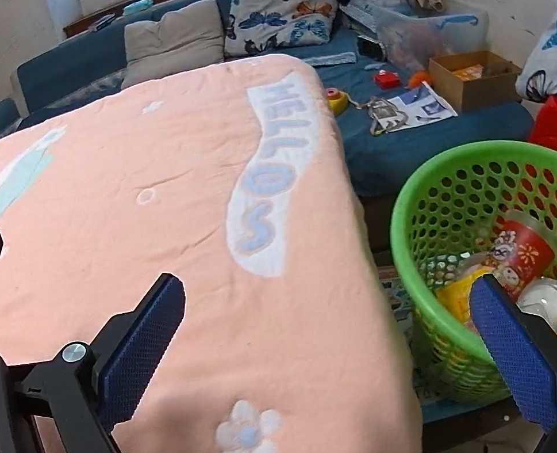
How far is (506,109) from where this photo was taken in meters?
0.864

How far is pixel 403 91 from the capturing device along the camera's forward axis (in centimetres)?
105.1

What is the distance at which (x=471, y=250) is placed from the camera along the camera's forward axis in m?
0.427

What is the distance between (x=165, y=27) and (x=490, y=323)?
2.040 m

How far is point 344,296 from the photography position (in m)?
0.249

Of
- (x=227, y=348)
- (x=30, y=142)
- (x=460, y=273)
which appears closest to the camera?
(x=227, y=348)

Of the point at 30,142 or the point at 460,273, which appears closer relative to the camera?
the point at 460,273

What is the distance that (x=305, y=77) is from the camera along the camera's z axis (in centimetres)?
55.3

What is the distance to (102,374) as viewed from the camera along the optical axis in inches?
2.75

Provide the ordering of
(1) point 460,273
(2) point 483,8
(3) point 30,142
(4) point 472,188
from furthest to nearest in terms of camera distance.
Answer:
(2) point 483,8, (3) point 30,142, (1) point 460,273, (4) point 472,188

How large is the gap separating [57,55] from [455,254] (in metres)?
2.337

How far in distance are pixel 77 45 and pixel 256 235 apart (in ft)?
7.002

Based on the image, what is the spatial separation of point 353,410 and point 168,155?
0.372 m

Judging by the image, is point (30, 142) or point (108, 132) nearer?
point (108, 132)

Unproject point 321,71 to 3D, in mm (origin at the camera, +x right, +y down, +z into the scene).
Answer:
(160, -615, 1307)

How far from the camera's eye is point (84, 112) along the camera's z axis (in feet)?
2.154

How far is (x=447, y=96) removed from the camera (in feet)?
3.098

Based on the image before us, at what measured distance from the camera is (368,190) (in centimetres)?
85.4

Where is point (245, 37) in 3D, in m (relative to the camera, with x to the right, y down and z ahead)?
(-0.200, -0.975, 1.669)

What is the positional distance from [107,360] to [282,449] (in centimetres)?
15.4

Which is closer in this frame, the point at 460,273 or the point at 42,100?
the point at 460,273

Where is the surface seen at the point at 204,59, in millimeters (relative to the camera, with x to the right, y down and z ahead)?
(-409, -854, 1688)

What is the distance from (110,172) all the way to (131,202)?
0.319 ft
